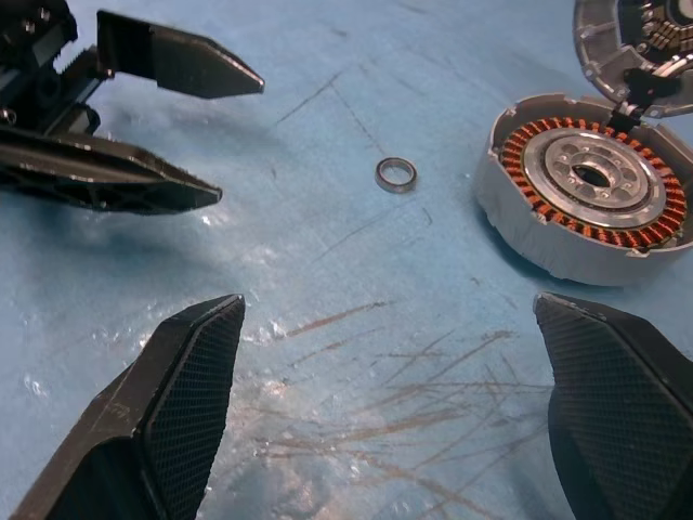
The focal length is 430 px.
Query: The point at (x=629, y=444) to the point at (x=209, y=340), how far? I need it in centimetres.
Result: My estimate is 7.5 cm.
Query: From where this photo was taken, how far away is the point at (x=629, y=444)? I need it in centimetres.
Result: Close to 6.9 cm.
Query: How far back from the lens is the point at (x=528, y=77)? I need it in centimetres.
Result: Somewhere near 27.0 cm.
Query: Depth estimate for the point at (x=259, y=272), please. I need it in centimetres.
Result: Around 17.5 cm.
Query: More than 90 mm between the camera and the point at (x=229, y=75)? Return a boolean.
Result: true
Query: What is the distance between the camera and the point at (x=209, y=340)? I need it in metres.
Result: Somewhere near 0.081 m.
